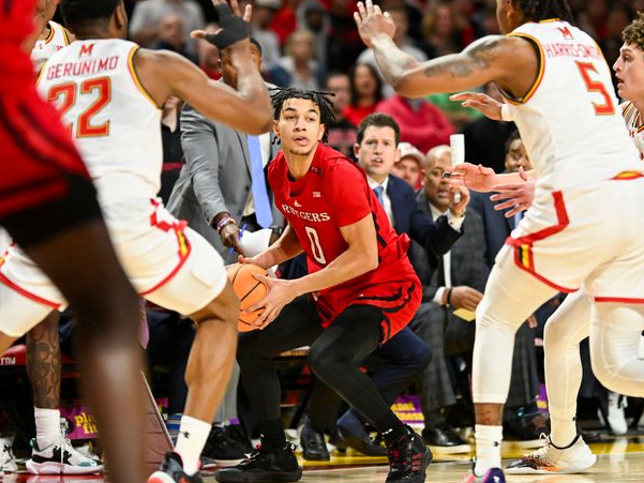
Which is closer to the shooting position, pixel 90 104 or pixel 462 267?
pixel 90 104

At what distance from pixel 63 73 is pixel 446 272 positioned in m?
7.29

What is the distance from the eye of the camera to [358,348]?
10.9 metres

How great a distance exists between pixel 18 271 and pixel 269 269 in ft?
11.3

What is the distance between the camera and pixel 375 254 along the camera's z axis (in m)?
10.8

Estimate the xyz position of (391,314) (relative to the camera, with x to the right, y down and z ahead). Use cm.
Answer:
(36, 38, 1125)

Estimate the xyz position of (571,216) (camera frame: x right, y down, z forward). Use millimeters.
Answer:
(987, -97, 8604)

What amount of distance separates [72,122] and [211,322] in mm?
956

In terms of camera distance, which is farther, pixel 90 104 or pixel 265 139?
pixel 265 139

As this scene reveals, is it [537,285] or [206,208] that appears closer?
[537,285]

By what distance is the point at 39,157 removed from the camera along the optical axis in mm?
5078

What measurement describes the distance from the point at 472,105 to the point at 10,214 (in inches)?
200

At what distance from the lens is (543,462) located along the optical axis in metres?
10.9

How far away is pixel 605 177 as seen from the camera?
28.5ft

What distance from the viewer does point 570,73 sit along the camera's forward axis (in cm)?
883

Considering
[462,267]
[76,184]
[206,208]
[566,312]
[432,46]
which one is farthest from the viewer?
[432,46]

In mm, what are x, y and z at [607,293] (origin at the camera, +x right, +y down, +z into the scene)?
(1165, 215, 8900)

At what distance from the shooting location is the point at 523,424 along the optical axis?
15.0 meters

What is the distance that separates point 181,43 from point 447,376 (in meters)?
6.97

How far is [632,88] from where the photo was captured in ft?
35.0

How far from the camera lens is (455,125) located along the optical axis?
69.0 feet

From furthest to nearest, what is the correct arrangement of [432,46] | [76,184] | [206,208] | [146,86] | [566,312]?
1. [432,46]
2. [206,208]
3. [566,312]
4. [146,86]
5. [76,184]

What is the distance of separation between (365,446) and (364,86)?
6.83 meters
